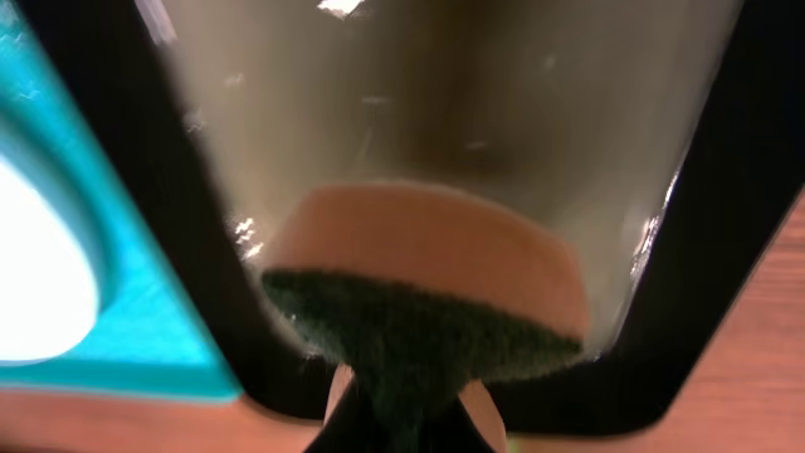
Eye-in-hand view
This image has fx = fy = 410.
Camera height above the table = 5 inches
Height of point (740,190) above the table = 1 inch
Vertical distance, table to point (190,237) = 1 inch
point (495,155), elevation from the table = 0 inches
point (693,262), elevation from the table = 1 inch
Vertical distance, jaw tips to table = 3 inches
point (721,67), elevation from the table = 0 inches
